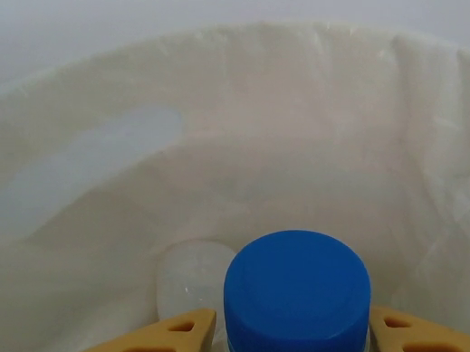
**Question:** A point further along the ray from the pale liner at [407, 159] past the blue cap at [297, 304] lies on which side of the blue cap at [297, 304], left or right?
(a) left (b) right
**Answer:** a

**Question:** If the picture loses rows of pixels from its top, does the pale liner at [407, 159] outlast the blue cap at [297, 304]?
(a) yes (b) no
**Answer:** b

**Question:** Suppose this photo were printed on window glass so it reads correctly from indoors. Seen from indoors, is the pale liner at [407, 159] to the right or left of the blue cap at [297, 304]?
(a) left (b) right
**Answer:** b

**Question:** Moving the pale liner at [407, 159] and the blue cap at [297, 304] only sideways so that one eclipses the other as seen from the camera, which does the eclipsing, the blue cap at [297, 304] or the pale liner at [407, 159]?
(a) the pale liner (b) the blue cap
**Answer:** b

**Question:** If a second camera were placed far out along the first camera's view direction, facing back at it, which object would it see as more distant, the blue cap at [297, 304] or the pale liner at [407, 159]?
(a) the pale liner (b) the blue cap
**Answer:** b

